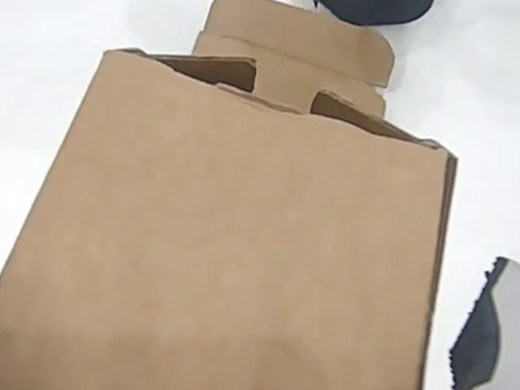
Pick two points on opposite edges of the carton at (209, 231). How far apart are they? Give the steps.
Real size ≈ 8.3 cm
Edges: (45, 178), (431, 303)
Size in pixels = √((431 − 45)² + (303 − 178)²) = 406 px
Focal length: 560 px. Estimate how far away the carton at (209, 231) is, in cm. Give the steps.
Distance = focal length × real size ÷ size in pixels = 560 × 8.3 ÷ 406 = 11.4 cm
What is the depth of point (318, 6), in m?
0.25
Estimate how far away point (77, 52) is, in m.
0.23
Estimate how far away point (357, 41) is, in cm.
22.8
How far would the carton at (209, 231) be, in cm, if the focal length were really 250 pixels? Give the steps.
Distance = focal length × real size ÷ size in pixels = 250 × 8.3 ÷ 406 = 5.1 cm
